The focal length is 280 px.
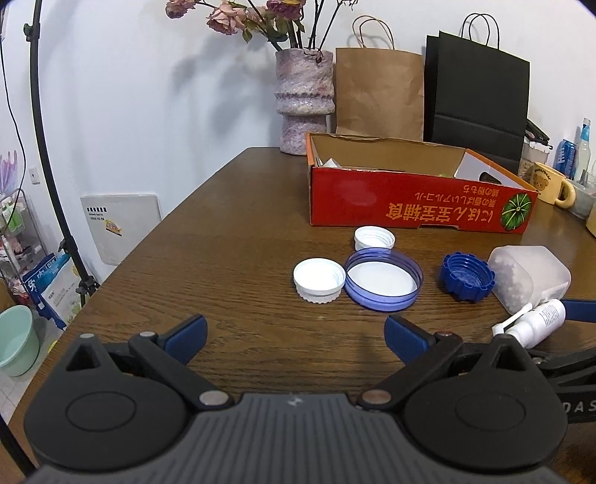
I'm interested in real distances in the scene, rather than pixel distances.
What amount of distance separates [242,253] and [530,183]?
690mm

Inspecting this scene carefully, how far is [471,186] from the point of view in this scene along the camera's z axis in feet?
0.909

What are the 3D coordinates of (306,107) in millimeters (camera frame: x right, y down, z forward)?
(21, -290, 521)

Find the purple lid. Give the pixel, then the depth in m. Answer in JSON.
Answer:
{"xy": [383, 279], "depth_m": 0.232}

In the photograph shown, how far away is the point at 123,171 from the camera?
804 millimetres

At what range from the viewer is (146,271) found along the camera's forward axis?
0.246 metres

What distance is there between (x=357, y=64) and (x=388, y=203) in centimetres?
43.1

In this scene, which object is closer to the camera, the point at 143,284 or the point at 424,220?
the point at 143,284

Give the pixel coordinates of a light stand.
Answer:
(51, 185)

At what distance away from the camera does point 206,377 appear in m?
0.157

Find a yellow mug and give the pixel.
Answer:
(549, 182)

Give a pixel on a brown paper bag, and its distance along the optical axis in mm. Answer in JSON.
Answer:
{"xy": [378, 93], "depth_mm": 534}

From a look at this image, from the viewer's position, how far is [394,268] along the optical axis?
0.243 meters

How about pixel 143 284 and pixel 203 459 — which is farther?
pixel 143 284

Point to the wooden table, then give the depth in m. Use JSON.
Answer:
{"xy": [231, 231], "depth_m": 0.311}

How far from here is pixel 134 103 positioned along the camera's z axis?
66.7 centimetres

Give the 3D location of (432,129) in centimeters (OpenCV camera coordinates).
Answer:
(29.6, -25.9, 51.4)

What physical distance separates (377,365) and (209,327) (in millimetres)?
121

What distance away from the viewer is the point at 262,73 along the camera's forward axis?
1.974 ft

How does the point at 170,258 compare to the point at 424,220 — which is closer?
the point at 170,258

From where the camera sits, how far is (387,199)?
294mm

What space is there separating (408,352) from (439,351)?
0.100 feet

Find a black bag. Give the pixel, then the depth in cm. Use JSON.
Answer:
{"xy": [478, 97], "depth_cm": 44.9}
